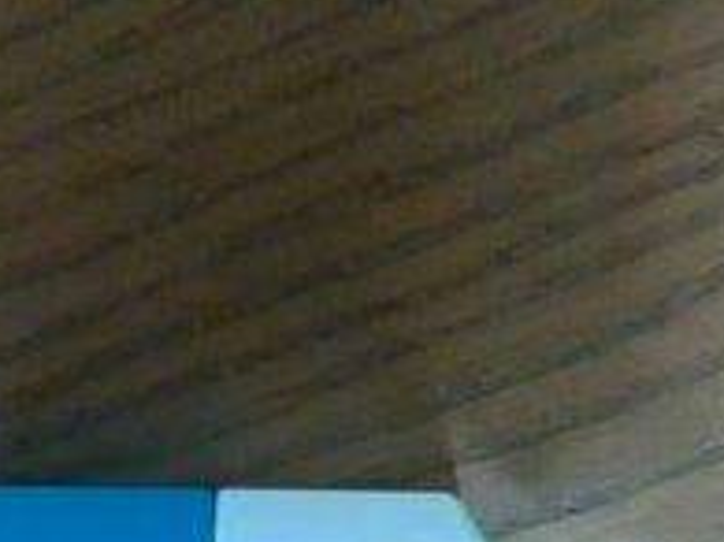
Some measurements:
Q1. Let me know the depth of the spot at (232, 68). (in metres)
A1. roughly 0.116 m

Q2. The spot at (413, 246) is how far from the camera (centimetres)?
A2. roughly 12.0 cm

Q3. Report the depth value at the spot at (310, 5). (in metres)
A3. roughly 0.116 m

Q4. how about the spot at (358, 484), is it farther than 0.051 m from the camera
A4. yes

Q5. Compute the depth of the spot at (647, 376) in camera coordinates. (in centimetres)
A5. roughly 12.4 cm

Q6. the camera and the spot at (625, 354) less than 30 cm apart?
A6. yes

